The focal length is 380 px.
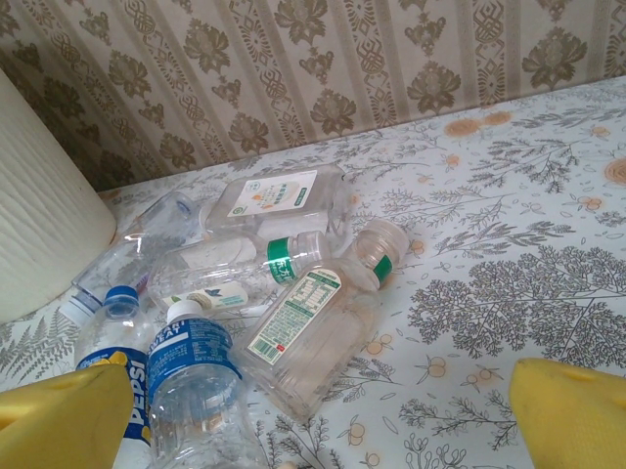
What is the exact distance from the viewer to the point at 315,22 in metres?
0.476

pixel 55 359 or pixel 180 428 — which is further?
pixel 55 359

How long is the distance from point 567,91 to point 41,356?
0.661 m

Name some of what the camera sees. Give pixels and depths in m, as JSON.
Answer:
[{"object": "squarish bottle", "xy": [308, 332], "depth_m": 0.246}]

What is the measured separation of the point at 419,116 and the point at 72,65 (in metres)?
0.524

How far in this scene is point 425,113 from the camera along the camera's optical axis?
0.534 metres

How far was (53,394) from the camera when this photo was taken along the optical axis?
0.074m

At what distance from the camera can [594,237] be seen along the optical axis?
0.950 feet

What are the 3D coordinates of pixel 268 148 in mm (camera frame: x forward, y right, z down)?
(616, -76, -139)

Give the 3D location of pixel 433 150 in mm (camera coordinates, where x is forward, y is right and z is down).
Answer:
(443, 137, -97)

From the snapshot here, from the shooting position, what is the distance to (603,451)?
0.065 m

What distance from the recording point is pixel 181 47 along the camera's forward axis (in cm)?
52.6

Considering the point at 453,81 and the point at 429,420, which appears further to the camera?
the point at 453,81

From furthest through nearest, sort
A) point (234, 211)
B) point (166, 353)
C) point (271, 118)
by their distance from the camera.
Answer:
point (271, 118) → point (234, 211) → point (166, 353)

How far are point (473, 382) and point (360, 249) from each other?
122 mm

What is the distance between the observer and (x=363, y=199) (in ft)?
1.379

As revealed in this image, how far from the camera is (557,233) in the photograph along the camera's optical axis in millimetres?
305

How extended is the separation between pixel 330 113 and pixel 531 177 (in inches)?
11.70
